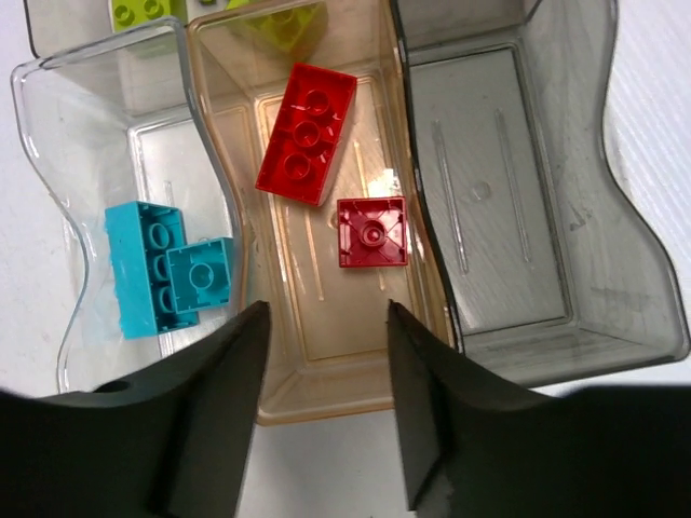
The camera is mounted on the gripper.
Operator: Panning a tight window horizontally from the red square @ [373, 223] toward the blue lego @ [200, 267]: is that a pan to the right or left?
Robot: Left.
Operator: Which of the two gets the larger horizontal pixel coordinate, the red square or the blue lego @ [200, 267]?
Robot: The red square.
